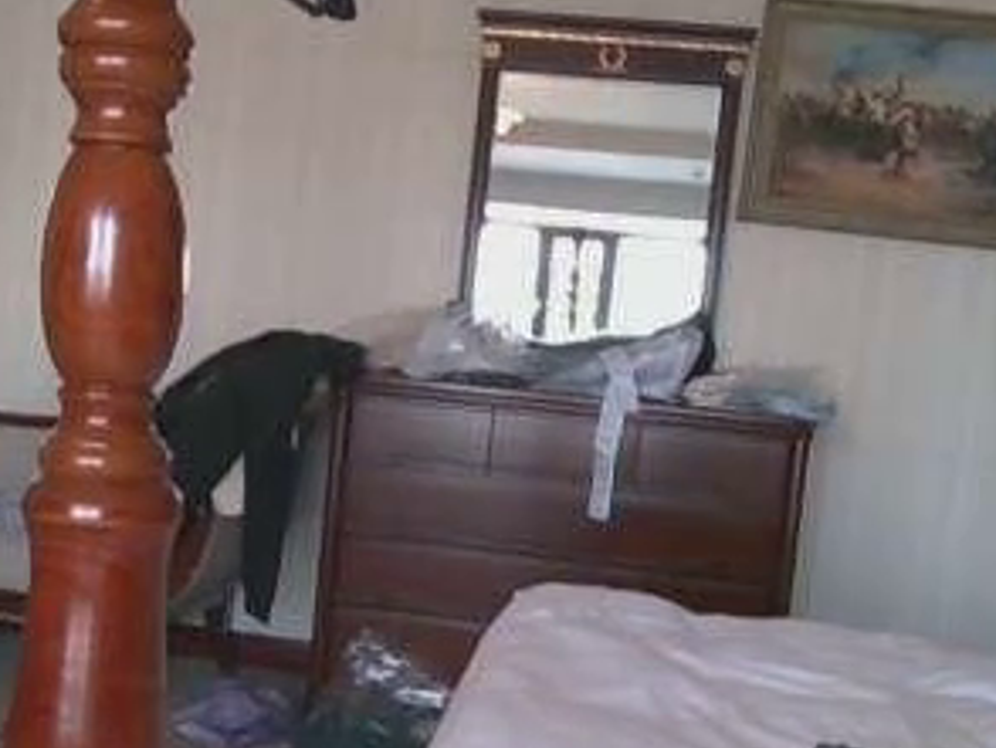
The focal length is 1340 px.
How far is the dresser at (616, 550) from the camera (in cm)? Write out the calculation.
True size ≈ 113.3 cm
Edge pixels: (328, 525), (790, 566)
Apparent size = √((790 - 328)² + (566 - 525)²) = 464 px
Depth = focal length × true size / apparent size = 1340 × 113.3 / 464 = 327.2 cm
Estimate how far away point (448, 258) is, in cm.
372.5
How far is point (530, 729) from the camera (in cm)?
111.1
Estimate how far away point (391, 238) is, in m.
3.74
